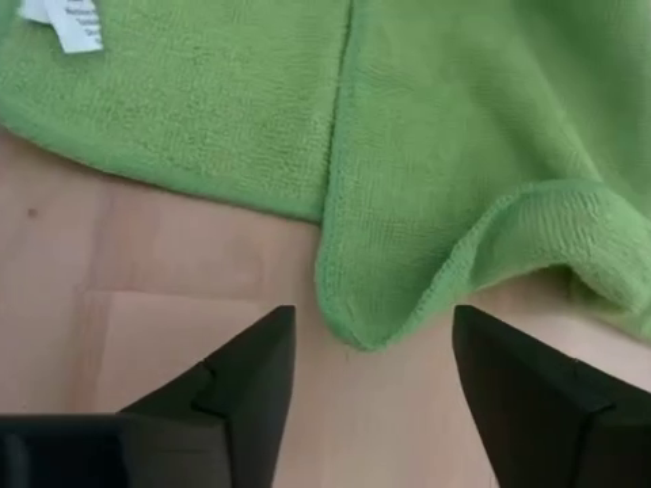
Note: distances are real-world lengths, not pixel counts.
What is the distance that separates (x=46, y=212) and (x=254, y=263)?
55 mm

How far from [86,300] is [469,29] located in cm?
16.8

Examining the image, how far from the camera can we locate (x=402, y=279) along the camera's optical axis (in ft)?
0.482

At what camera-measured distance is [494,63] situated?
0.560ft

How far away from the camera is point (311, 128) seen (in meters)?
0.148

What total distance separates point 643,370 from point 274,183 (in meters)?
0.185

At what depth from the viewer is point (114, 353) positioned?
11.5 cm

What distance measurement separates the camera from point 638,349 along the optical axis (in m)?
0.193

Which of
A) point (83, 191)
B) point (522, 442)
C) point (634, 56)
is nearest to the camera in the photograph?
point (522, 442)

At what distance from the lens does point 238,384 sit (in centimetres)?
6.7

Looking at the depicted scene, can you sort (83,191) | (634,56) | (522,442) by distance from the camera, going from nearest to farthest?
(522,442)
(83,191)
(634,56)

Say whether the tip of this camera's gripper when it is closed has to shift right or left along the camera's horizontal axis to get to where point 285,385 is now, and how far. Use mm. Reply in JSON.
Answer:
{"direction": "left", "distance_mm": 23}

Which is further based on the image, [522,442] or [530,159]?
[530,159]

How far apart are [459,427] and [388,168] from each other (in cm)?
9.4

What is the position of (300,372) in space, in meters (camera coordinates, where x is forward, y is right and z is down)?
(0.133, -0.007, 0.039)

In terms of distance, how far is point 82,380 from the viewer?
11.2 cm

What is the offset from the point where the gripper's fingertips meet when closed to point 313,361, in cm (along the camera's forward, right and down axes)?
(2.7, -1.8, 1.7)

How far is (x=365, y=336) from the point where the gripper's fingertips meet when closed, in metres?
0.028

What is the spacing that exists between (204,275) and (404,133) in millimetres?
88

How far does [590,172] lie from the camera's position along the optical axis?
160 mm

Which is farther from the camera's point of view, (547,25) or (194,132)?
(547,25)

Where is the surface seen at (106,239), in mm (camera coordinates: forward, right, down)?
(119, -58, -1)

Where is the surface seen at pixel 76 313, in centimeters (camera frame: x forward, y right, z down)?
(11.4, -6.3, 1.8)

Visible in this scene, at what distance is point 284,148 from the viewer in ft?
0.470

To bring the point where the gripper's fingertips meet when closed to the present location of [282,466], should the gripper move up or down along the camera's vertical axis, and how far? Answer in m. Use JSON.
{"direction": "down", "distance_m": 0.045}

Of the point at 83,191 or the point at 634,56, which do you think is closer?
the point at 83,191

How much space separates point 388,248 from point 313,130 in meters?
0.047
